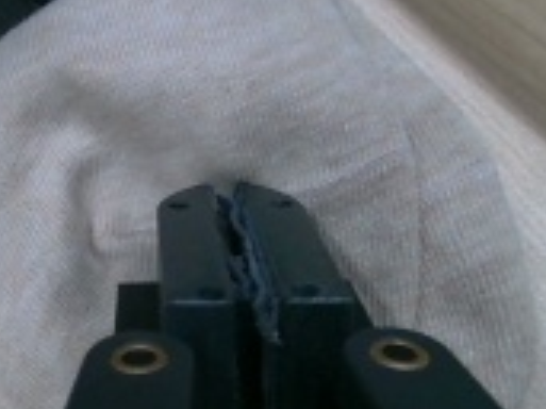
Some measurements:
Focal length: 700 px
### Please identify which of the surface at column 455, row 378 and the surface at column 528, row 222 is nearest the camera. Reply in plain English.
Comparing the surface at column 455, row 378 with the surface at column 528, row 222, the nearer to the camera is the surface at column 455, row 378.

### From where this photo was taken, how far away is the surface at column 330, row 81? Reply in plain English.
Relative to the camera, the surface at column 330, row 81 sits at a depth of 10.1 centimetres.

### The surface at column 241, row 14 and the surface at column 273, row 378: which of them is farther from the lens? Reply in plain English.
When the surface at column 241, row 14 and the surface at column 273, row 378 are compared by camera distance, the farther is the surface at column 241, row 14.

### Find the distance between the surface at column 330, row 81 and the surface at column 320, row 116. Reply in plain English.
Taking depth into account, the surface at column 330, row 81 and the surface at column 320, row 116 are 1.0 centimetres apart.

